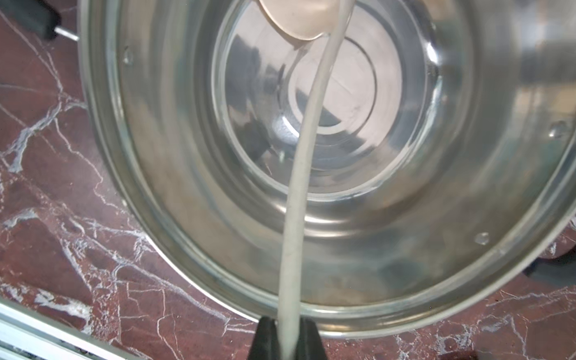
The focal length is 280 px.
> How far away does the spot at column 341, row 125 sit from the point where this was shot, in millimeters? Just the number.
249
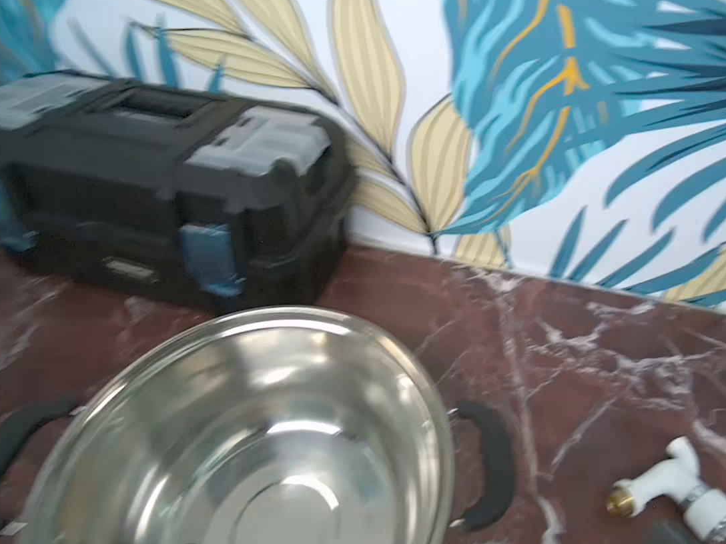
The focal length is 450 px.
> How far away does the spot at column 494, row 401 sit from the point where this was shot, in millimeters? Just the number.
457
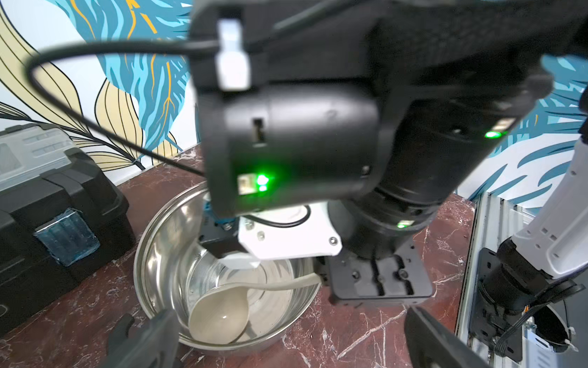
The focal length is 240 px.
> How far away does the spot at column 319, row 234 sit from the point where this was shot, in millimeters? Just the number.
151
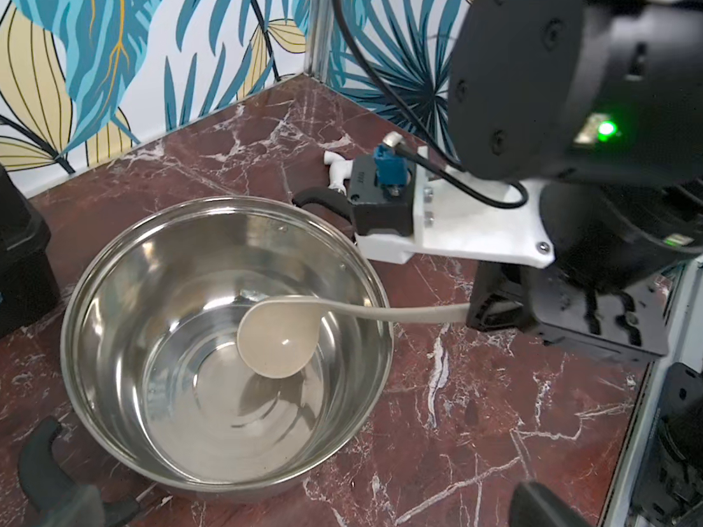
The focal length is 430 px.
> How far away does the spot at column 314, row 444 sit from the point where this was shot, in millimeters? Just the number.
381
